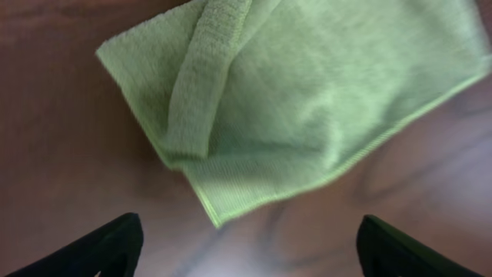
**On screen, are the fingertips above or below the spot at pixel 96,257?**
above

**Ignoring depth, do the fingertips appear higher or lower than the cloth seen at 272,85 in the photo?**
lower

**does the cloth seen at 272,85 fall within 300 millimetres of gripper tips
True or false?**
true

